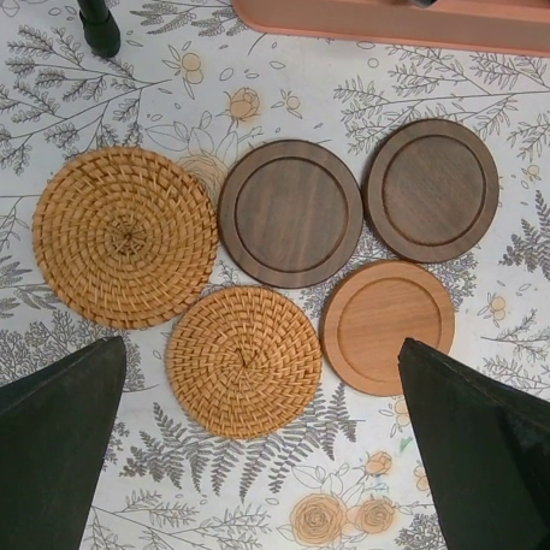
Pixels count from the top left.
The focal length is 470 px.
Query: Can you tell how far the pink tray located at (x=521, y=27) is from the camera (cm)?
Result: It's roughly 26.6 centimeters from the lens.
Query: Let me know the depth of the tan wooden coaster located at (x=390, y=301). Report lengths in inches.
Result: Approximately 11.9 inches.
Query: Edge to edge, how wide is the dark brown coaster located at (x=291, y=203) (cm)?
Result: About 8.8 centimeters, judging by the image.
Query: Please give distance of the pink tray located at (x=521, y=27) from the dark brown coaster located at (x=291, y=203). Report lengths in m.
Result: ~0.164 meters
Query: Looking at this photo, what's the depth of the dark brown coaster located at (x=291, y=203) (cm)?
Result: Estimated at 28.7 centimeters.
